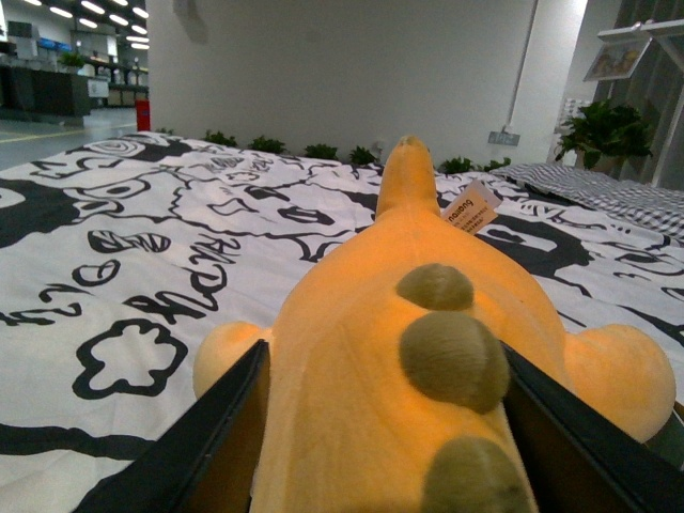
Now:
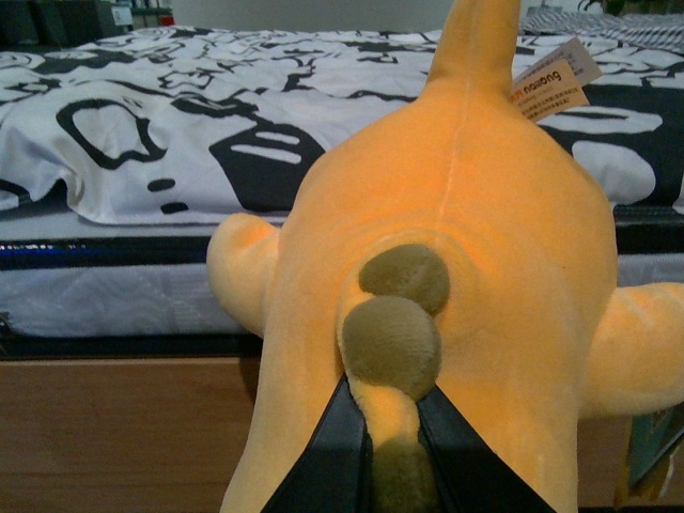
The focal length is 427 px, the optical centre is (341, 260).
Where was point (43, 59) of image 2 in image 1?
out of view
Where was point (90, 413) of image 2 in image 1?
out of view
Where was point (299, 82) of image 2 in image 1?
hidden
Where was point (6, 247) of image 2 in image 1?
out of view
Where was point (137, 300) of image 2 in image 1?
out of view
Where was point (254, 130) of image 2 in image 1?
out of view
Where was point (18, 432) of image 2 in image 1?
out of view
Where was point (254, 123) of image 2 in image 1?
out of view
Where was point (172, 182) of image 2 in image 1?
out of view
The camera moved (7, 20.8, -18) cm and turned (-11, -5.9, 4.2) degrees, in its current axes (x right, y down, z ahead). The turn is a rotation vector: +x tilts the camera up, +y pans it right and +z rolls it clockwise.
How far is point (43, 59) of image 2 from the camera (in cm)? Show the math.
Same point in image 1: out of view, so can't triangulate
Depth ≈ 64.1 cm
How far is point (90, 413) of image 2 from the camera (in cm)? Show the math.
Same point in image 1: out of view, so can't triangulate
Depth ≈ 29.3 cm
